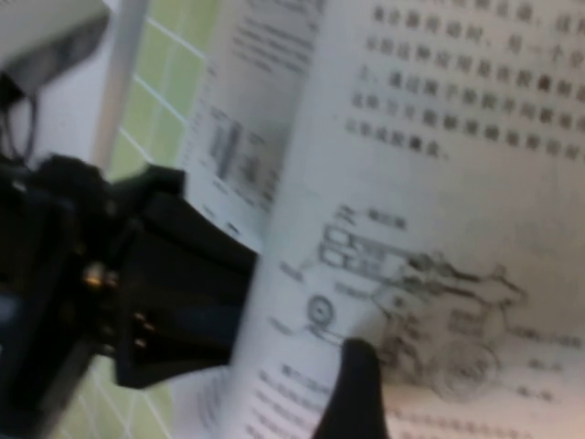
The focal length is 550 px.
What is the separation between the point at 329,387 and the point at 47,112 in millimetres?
606

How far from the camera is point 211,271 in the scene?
0.182 metres

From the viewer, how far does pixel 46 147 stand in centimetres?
62.2

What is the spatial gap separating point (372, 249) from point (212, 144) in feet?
0.660

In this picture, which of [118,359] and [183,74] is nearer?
[118,359]

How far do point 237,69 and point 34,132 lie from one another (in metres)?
0.459

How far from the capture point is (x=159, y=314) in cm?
18.7

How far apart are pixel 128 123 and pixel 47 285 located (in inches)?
12.27

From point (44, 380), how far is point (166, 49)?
0.311m

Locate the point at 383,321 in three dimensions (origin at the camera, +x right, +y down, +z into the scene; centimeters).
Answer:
(2.1, 2.0, 12.3)

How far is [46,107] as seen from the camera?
2.095ft

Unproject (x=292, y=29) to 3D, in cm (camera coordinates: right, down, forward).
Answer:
(0.1, -9.3, 25.7)

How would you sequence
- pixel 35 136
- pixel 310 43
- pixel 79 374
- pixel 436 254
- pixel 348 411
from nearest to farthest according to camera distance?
pixel 348 411
pixel 436 254
pixel 79 374
pixel 310 43
pixel 35 136

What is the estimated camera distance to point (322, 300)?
0.127m

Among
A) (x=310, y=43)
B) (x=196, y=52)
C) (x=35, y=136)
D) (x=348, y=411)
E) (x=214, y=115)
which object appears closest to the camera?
(x=348, y=411)

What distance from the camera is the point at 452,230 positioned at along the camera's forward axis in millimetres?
119

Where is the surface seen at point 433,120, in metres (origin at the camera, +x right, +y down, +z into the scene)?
(0.030, -0.024, 0.118)

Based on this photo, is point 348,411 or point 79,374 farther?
point 79,374

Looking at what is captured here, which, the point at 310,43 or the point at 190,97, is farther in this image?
the point at 190,97

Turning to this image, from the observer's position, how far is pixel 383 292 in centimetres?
12.2

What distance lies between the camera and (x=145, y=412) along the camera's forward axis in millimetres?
360

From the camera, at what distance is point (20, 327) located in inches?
6.28

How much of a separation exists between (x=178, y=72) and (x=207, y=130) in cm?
10.4
